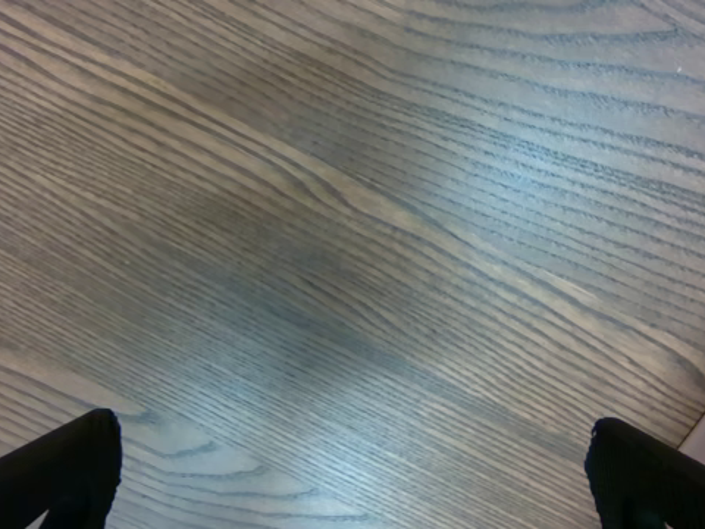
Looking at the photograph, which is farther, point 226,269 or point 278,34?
point 226,269

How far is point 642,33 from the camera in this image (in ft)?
0.685

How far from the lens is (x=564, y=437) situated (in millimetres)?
248

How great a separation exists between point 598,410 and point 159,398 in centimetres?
23.3

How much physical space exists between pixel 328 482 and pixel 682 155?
243mm

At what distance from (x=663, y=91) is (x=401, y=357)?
174 millimetres

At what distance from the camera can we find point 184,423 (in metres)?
0.262

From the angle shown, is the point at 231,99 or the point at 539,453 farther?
the point at 539,453

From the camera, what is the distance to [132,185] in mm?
238

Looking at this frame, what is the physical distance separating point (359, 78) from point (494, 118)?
0.065 meters

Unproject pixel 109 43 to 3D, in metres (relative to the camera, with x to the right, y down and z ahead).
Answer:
(-0.115, -0.105, 0.226)

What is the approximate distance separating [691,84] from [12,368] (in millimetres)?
371

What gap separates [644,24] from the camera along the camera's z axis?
0.208 metres

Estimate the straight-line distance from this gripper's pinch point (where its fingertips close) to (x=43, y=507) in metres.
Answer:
0.053

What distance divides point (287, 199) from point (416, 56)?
0.089 metres

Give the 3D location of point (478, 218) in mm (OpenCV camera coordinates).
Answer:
(60, -22, 229)

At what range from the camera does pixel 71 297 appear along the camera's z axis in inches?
9.92

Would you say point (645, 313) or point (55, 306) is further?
point (55, 306)

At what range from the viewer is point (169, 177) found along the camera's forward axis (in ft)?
0.774

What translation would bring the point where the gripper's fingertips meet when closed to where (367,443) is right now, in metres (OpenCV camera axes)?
(0.008, 0.062, 0.161)

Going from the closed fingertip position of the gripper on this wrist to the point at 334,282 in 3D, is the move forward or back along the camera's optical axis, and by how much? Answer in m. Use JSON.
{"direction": "forward", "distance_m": 0.145}

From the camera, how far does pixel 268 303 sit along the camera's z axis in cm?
24.5

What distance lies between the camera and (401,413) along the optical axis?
25.2 cm

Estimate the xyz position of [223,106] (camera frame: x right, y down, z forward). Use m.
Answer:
(-0.061, -0.075, 0.228)

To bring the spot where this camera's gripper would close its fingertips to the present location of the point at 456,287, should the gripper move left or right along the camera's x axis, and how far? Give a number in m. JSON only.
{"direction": "right", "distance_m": 0.051}
